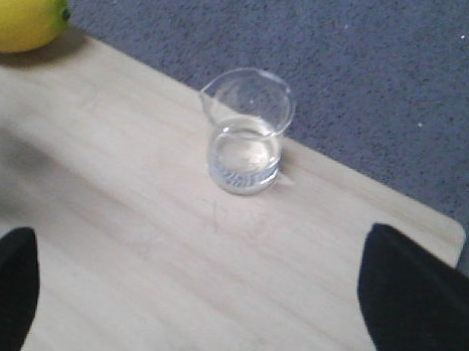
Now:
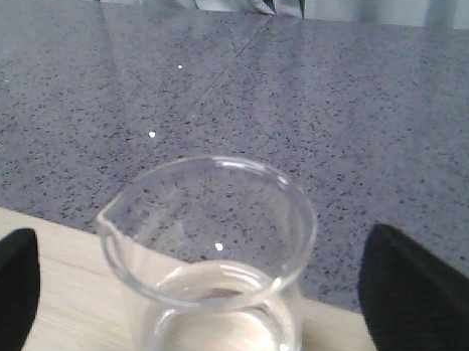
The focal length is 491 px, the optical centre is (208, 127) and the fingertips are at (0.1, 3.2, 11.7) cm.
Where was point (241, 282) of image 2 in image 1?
[259, 128]
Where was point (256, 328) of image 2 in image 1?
[261, 148]
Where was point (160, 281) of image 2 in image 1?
[222, 118]
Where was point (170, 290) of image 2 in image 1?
[226, 124]
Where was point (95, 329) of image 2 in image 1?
[182, 135]
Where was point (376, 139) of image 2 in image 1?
[373, 43]
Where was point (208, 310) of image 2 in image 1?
[241, 141]
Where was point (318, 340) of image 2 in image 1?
[290, 159]
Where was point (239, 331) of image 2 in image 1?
[253, 148]
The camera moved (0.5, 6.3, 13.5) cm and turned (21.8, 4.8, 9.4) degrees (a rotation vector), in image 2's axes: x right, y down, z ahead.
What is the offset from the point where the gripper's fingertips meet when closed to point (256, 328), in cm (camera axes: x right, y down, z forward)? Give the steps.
Match in image 1: (261, 148)
Lens distortion: small
With the camera's turn undone = (261, 148) rotated by (-21.8, -4.8, -9.4) degrees = (242, 340)
Parallax in x = 242 - 256 = -14 px
Pixels from centre = 242 - 208 = 34 px
Depth = (focal length * move right - pixels from centre * move ahead) / parallax = (491 * 0.5 - 34 * 13.5) / (-14) = (245.5 - 459) / (-14) = -213.5 / (-14) = 15.2 cm
Right of the camera = (x - centre x) * depth / focal length = (256 - 208) * 15.2 / 491 = 1.5 cm
Down from the camera = (y - centre y) * depth / focal length = (328 - 127) * 15.2 / 491 = 6.2 cm
Offset = (right, down, depth) - fingertips = (1.5, 6.2, 15.2) - (0.1, 3.2, 11.7) = (1.4, 3.0, 3.5) cm
Between the fingers? no
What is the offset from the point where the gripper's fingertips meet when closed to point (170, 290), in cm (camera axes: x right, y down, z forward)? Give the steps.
Match in image 1: (226, 124)
Lens distortion: small, but there's too little parallax to triangulate reliably
Estimated depth ≈ 16.8 cm
Right of the camera = (x - centre x) * depth / focal length = (170 - 208) * 16.8 / 491 = -1.3 cm
Down from the camera = (y - centre y) * depth / focal length = (290 - 127) * 16.8 / 491 = 5.6 cm
Offset = (right, down, depth) - fingertips = (-1.3, 5.6, 16.8) - (0.1, 3.2, 11.7) = (-1.4, 2.4, 5.1) cm
Between the fingers? no
